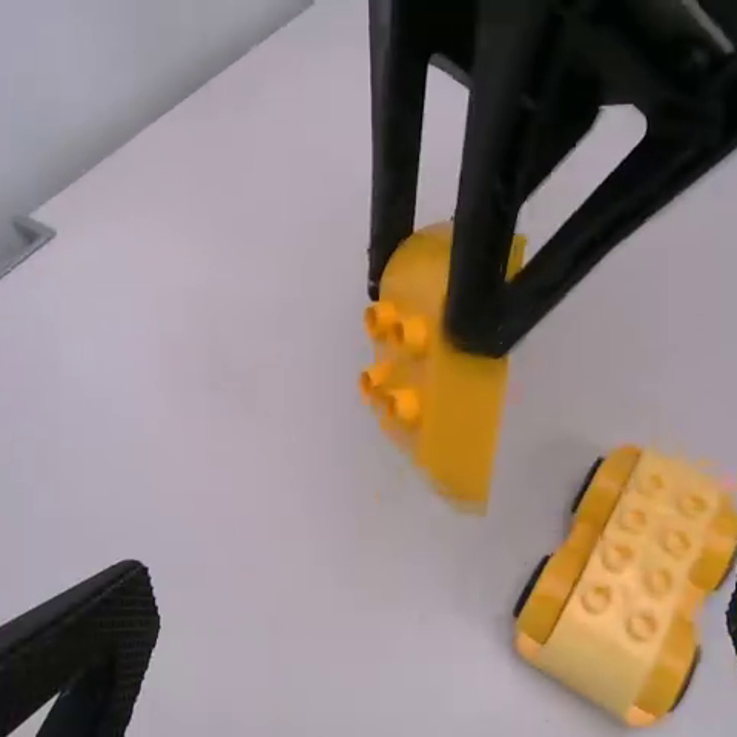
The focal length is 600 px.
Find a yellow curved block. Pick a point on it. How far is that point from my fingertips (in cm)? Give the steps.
Where the fingertips would meet: pixel (444, 591), depth ≈ 9.5 cm
Yellow curved block: pixel (607, 621), depth ≈ 19.3 cm
Ahead = object depth − fingertip depth = 19.3 − 9.5 = 9.8 cm
Right of the fingertips ≈ 5.3 cm
Down from the fingertips ≈ 4.6 cm
Total distance = √(ahead² + right² + down²) = √(9.8² + 5.3² + 4.6²) = 12.1 cm
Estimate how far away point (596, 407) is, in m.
0.283
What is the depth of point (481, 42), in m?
0.101
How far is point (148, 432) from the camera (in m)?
0.284
